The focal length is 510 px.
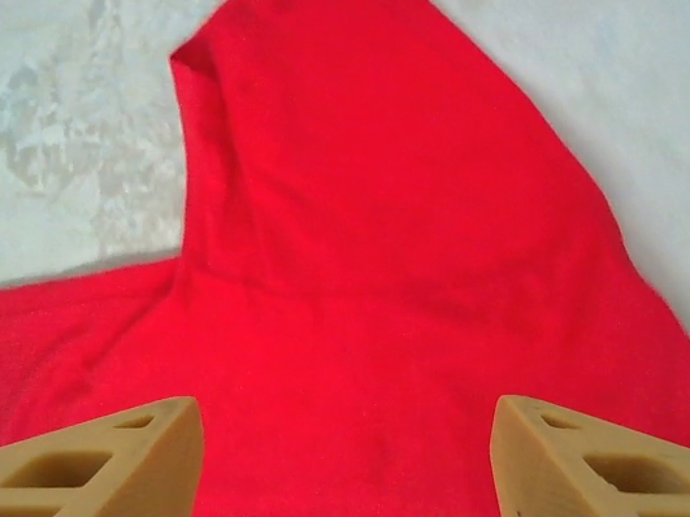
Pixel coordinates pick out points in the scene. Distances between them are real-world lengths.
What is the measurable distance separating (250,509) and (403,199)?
0.619ft

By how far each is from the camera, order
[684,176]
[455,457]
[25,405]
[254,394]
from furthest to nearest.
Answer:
[25,405] → [254,394] → [455,457] → [684,176]

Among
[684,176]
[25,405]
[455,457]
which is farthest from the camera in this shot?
[25,405]

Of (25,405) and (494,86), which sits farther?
(25,405)

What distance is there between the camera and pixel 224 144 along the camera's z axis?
0.273 meters

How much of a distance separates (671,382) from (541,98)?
0.134 metres

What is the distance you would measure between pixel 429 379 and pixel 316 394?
0.196ft

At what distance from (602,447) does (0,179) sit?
37.6 cm

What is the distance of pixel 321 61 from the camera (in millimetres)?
253

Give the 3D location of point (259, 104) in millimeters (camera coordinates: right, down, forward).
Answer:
(-45, -81, 264)

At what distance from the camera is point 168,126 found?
0.288 meters

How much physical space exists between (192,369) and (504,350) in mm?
169

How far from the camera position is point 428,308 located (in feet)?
0.814

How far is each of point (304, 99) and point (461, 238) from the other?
0.105 meters

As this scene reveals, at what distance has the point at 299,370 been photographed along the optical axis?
270mm

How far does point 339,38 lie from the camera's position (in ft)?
0.816

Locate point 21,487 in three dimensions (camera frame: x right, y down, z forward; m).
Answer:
(-0.042, 0.030, 0.067)

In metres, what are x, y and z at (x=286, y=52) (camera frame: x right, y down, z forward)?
(-0.030, -0.106, 0.258)

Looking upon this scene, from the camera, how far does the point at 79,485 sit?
75 mm

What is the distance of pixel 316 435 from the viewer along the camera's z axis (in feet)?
0.884

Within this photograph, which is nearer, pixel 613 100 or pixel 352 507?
pixel 613 100

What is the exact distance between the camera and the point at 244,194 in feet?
0.892

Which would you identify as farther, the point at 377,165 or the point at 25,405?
the point at 25,405
